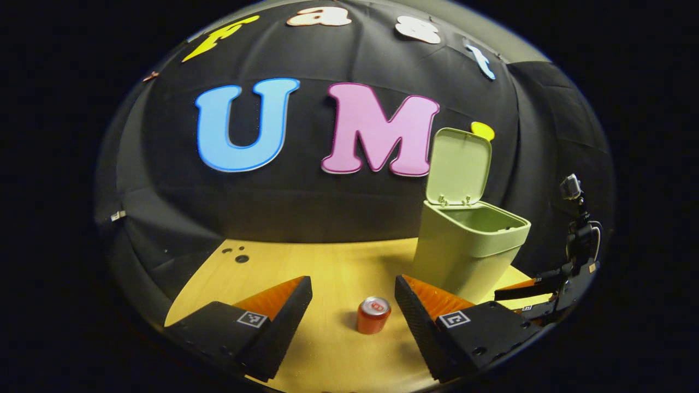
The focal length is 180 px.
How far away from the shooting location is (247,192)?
1.563ft

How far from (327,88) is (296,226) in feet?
1.641

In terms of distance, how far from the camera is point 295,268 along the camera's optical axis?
19.62 inches

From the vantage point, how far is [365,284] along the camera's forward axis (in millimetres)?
450

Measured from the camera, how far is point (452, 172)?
0.355 metres

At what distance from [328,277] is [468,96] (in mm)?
875

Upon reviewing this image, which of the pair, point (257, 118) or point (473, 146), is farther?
point (257, 118)

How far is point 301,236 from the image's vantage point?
0.597m

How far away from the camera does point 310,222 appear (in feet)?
1.878

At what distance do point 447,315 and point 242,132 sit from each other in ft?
1.828

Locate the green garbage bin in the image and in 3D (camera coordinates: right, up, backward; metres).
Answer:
[467,254], at (0.175, -0.088, -0.209)

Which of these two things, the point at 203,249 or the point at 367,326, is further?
the point at 203,249

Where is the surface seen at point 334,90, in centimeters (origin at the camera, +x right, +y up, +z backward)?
(-4.3, 35.0, -39.0)

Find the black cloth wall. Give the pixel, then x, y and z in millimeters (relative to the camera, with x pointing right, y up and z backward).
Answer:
(306, 207), at (-139, -18, -540)

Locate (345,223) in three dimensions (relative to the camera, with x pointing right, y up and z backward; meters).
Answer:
(-0.014, -0.084, -0.596)

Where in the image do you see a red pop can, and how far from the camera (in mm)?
[372, 316], 242 mm

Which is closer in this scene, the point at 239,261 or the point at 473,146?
the point at 473,146

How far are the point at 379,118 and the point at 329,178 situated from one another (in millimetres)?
249

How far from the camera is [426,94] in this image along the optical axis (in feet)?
1.403

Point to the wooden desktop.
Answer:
(306,267)

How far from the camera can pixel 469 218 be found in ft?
1.298
